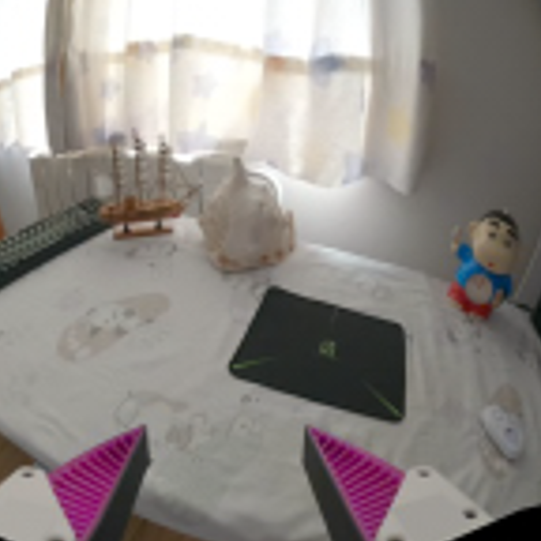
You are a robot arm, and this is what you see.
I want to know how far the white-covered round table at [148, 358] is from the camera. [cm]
Approx. 41cm
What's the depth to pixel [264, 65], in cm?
Approx. 68cm
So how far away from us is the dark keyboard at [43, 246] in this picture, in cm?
Approx. 55cm
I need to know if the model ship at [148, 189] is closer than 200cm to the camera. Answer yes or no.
Yes
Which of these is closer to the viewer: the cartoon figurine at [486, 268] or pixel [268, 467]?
Pixel [268, 467]
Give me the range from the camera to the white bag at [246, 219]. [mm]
Approx. 580mm
